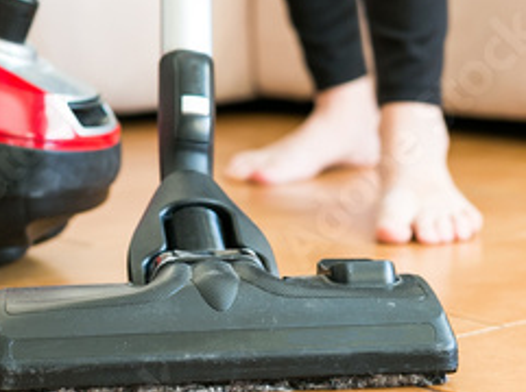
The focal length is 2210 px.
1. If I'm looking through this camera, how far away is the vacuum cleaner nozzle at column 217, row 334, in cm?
The camera is 134.0 cm from the vacuum cleaner nozzle at column 217, row 334.
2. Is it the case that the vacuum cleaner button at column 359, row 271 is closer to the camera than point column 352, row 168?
yes
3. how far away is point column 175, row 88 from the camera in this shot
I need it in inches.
Close to 60.8 in.
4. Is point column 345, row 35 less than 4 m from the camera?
yes
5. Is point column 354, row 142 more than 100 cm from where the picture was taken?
yes
